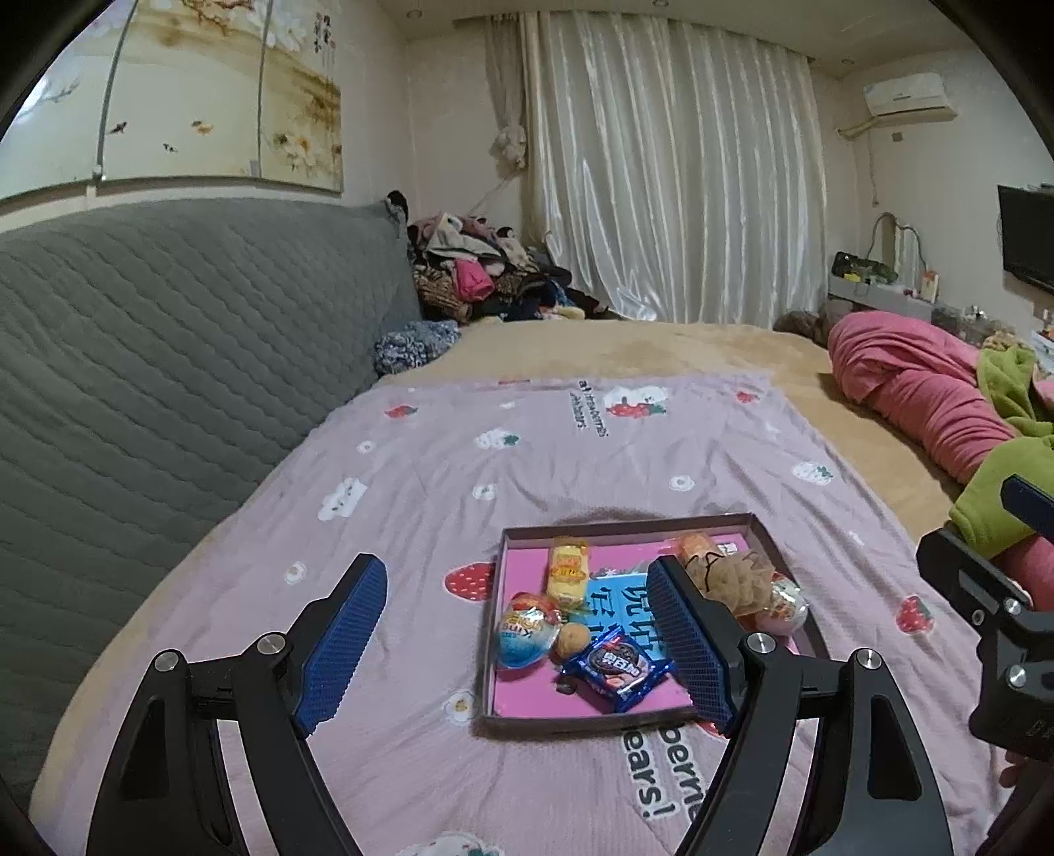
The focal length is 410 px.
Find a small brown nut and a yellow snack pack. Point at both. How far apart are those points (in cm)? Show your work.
Small brown nut: at (570, 637), depth ≈ 32.6 cm
Yellow snack pack: at (568, 571), depth ≈ 39.6 cm
Gap across the image ≈ 4.1 cm
Depth gap = 39.6 - 32.6 = 7.0 cm
Total distance = √(gap across the image² + depth gap²) = √(4.1² + 7.0²) = 8.1 cm
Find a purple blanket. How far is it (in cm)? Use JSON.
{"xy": [527, 461], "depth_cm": 61.3}
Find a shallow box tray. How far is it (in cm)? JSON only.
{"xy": [626, 527], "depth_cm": 45.2}
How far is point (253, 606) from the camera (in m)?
0.36
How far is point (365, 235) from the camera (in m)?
1.22
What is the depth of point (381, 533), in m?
0.49
